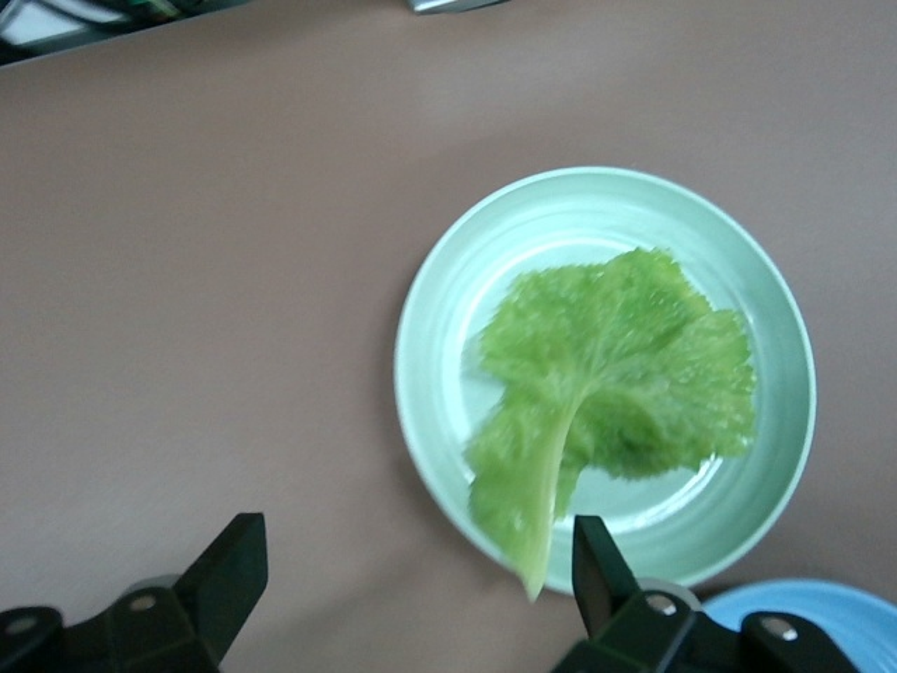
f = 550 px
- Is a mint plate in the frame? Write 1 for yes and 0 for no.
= 1
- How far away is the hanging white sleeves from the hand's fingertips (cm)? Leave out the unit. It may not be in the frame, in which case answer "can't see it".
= can't see it
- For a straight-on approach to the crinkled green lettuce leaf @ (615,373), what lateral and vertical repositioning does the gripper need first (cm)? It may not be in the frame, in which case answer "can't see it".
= right by 8.4, then up by 4.1
